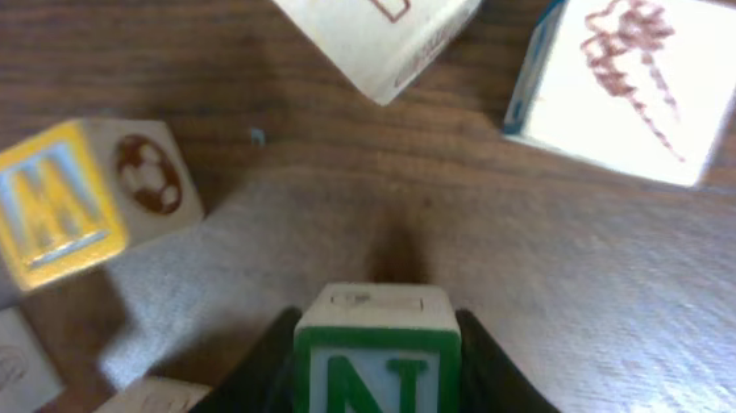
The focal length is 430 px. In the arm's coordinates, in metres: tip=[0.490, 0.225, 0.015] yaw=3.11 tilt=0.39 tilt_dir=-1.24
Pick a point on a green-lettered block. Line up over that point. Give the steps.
Green-lettered block: pixel (375, 338)
Where the gripper would land: (373, 331)
Offset right in the image ≈ 0.003 m
Offset up in the image ≈ 0.009 m
Image right, in the arm's axes = (cos(yaw), sin(yaw)) = (cos(3.11), sin(3.11)) = (-1.000, 0.032)
Image up, in the arm's axes = (-sin(yaw), cos(yaw)) = (-0.032, -1.000)
Move = offset right × image right + offset up × image up = 0.003 × (-1.000, 0.032) + 0.009 × (-0.032, -1.000) = (-0.003, -0.009) m
Goal = tip + move = (0.490, 0.225) + (-0.003, -0.009) = (0.487, 0.216) m
Length of the move = √((-0.003)² + (-0.009)²) = 0.009 m
Lined up before the move (within 0.02 m)? 0.009 < 0.02, so yes
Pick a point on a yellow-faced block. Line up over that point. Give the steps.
Yellow-faced block: pixel (83, 191)
Where the gripper would land: (373, 331)
Offset right in the image ≈ -0.061 m
Offset up in the image ≈ 0.031 m
Image right, in the arm's axes = (cos(yaw), sin(yaw)) = (cos(3.11), sin(3.11)) = (-1.000, 0.032)
Image up, in the arm's axes = (-sin(yaw), cos(yaw)) = (-0.032, -1.000)
Move = offset right × image right + offset up × image up = -0.061 × (-1.000, 0.032) + 0.031 × (-0.032, -1.000) = (0.060, -0.033) m
Goal = tip + move = (0.490, 0.225) + (0.060, -0.033) = (0.550, 0.192) m
Length of the move = √(0.060² + (-0.033)²) = 0.068 m
Lined up before the move (within 0.02 m)? 0.068 ≥ 0.02, so no
